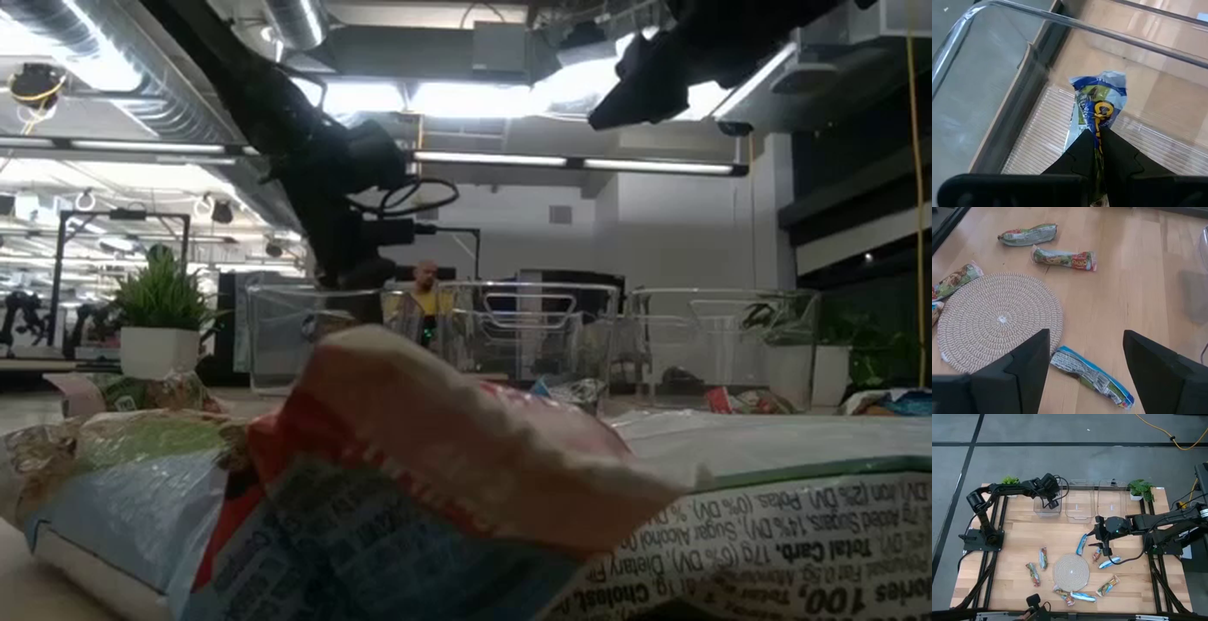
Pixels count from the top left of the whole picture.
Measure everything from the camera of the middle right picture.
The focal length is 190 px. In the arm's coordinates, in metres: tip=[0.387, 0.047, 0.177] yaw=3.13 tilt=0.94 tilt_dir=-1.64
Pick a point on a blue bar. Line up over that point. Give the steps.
Blue bar: at (1093, 378)
Going straight down, the gripper lands at: (1066, 394)
Offset right in the picture ≈ 0.035 m
Offset up in the picture ≈ 0.018 m
Picture right, in the arm's axes = (cos(yaw), sin(yaw)) = (cos(3.13), sin(3.13)) = (-1.000, 0.012)
Picture up, in the arm's axes = (-sin(yaw), cos(yaw)) = (-0.012, -1.000)
Move = offset right × picture right + offset up × picture up = 0.035 × (-1.000, 0.012) + 0.018 × (-0.012, -1.000) = (-0.035, -0.018) m
Goal = tip + move = (0.387, 0.047) + (-0.035, -0.018) = (0.352, 0.029) m
Length of the move = √((-0.035)² + (-0.018)²) = 0.039 m
Lined up to begin with (within 0.02 m)? 0.039 ≥ 0.02, so no
